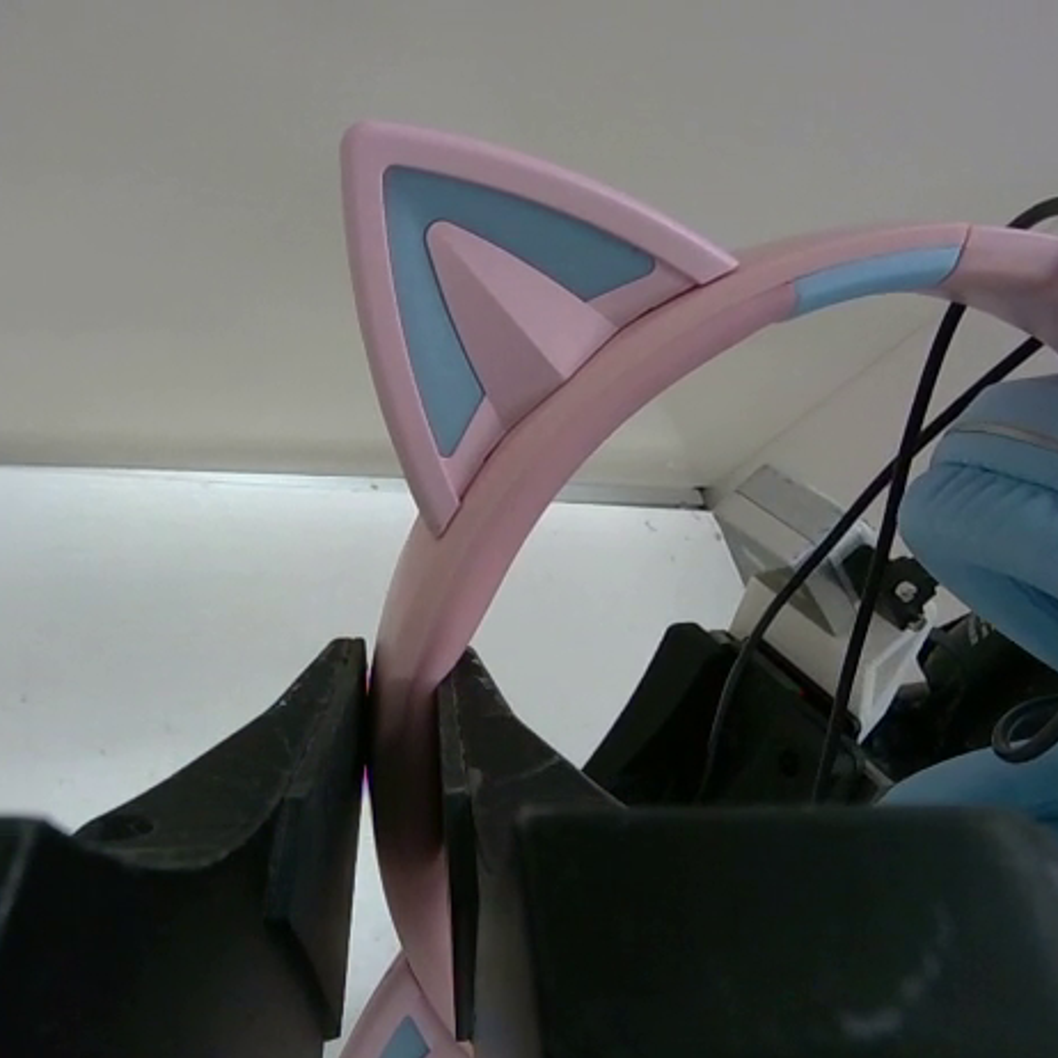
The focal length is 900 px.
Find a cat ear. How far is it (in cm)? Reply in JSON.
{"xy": [500, 264], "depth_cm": 11.8}
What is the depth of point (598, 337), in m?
0.121
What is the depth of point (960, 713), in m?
0.295
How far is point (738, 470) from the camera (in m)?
1.028
